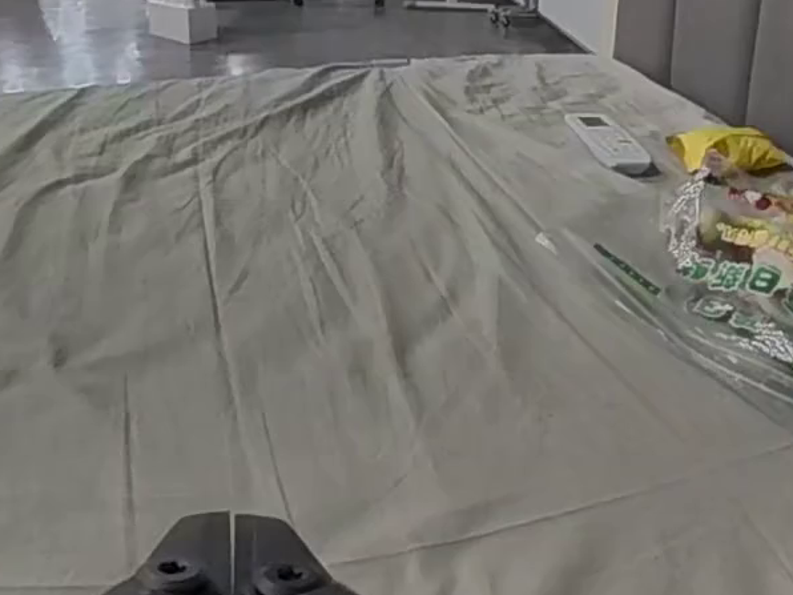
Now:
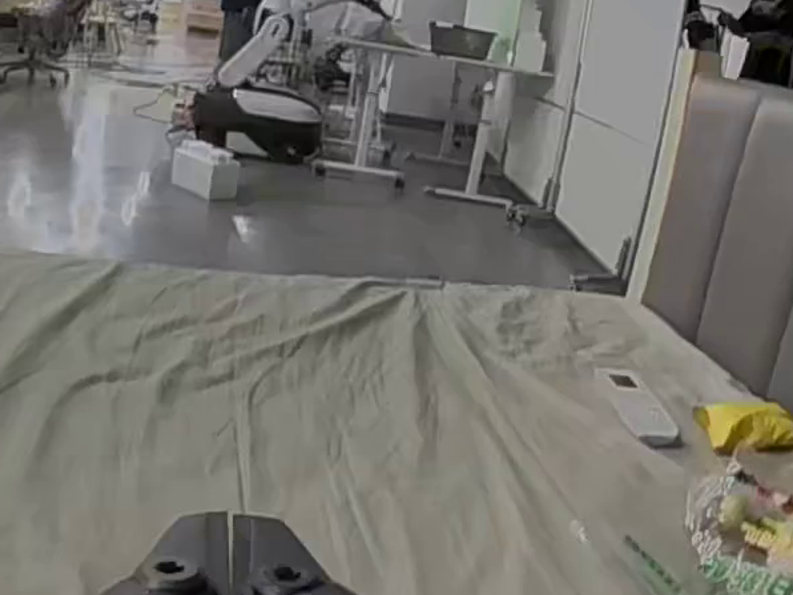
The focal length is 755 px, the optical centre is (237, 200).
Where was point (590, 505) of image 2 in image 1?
[562, 229]
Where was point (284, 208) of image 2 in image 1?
[266, 41]
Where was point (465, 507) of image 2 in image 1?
[432, 241]
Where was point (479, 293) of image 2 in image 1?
[446, 64]
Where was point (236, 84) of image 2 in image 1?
out of view
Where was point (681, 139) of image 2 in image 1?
out of view
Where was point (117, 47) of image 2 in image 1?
out of view
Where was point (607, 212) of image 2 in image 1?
out of view
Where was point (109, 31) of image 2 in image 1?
out of view
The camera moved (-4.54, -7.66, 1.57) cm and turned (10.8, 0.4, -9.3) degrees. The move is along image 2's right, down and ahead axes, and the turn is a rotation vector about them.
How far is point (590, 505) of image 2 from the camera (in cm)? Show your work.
Match in image 1: (562, 229)
Lens distortion: too large to triangulate
Depth ≈ 54.4 cm
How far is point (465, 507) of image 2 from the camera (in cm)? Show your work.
Match in image 1: (432, 241)
Lens distortion: too large to triangulate
Depth ≈ 53.7 cm
